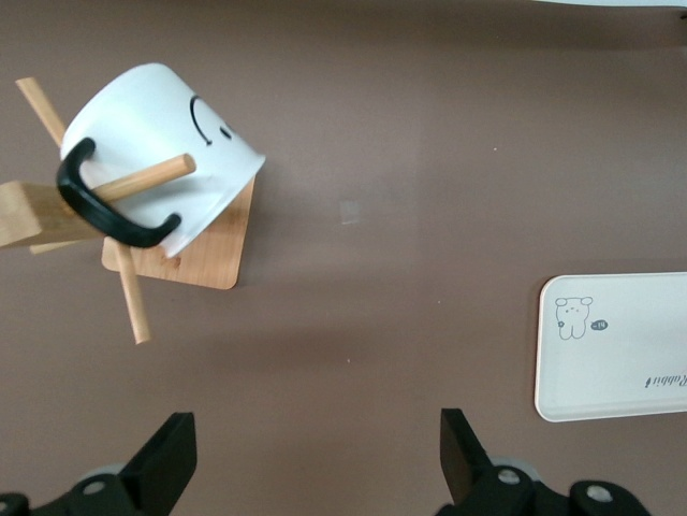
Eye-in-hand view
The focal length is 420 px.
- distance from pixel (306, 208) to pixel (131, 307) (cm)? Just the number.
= 28.2
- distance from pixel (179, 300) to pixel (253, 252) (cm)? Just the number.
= 11.1
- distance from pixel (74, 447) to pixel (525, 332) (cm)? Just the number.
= 62.3
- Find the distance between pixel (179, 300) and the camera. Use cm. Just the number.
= 52.5
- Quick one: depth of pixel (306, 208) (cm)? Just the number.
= 53.4
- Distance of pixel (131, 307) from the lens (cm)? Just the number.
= 29.0
